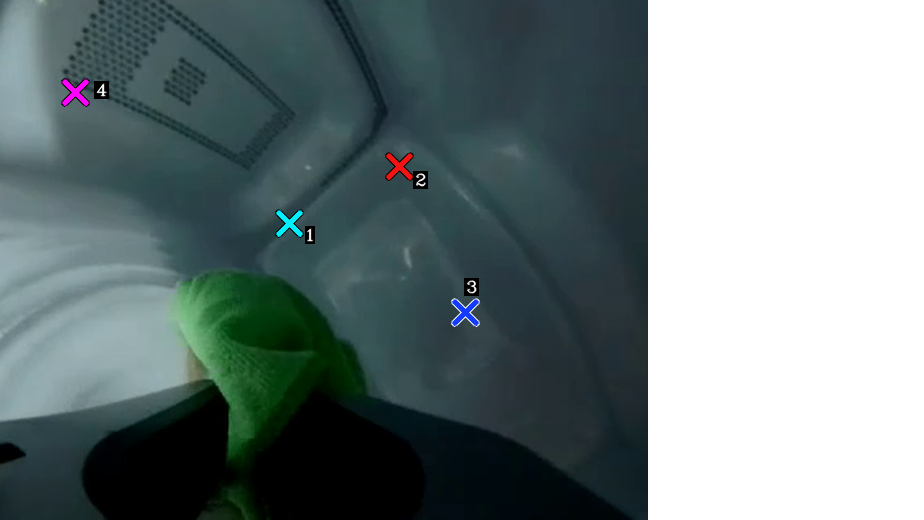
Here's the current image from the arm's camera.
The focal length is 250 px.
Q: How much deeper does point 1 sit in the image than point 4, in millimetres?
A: 159 mm
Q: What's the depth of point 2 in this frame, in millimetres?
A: 196 mm
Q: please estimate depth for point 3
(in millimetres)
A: 189 mm
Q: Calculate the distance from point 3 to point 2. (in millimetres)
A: 125 mm
